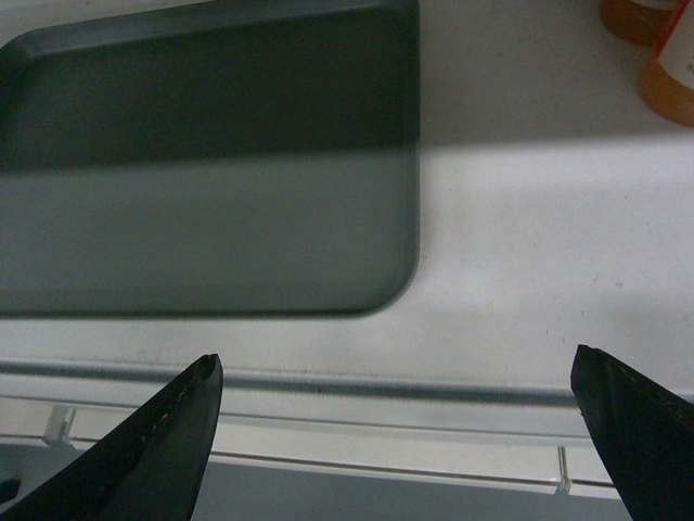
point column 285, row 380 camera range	0.205 m
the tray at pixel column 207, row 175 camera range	0.269 m
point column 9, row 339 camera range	0.248 m
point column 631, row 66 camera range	0.240 m
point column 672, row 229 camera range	0.198 m
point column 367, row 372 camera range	0.198 m
